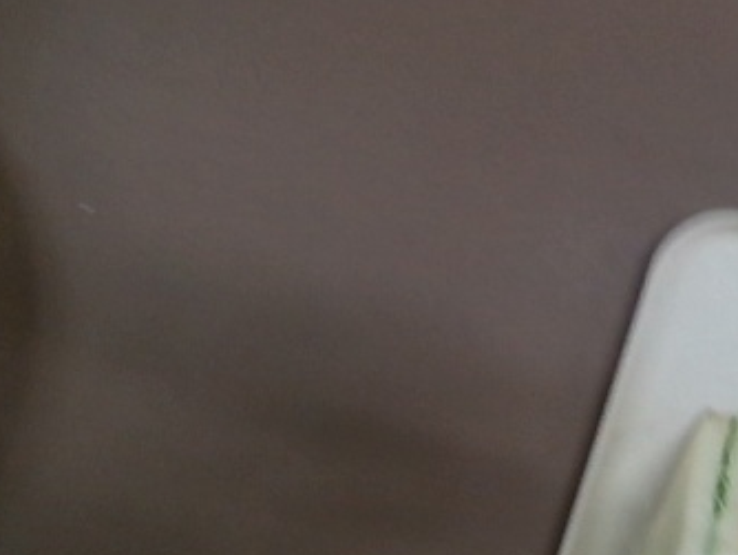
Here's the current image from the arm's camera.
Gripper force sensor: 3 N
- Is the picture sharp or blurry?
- Rather blurry and soft.
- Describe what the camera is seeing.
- Most of the view is a plain, dull brown surface with some soft shadows. At the lower right, part of a white tray or plate with a rounded corner is in view, holding something pale with a green strip that looks like a sandwich. A dark, blurry brown shape shows at the left edge.
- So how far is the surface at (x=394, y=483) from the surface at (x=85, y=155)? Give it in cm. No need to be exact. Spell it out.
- twenty-one centimetres
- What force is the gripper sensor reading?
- The gripper force sensor reads 3 N.
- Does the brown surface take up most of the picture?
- Yes, it does.
